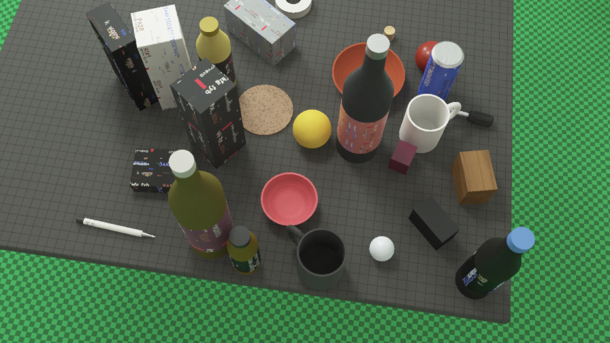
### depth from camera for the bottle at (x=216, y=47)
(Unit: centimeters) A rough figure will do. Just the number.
99

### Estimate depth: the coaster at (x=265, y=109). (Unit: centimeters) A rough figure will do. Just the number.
110

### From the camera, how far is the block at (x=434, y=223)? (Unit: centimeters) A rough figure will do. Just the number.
97

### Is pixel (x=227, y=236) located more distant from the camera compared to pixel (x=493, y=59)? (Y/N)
N

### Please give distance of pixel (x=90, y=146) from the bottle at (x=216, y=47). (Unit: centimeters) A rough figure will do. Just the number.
29

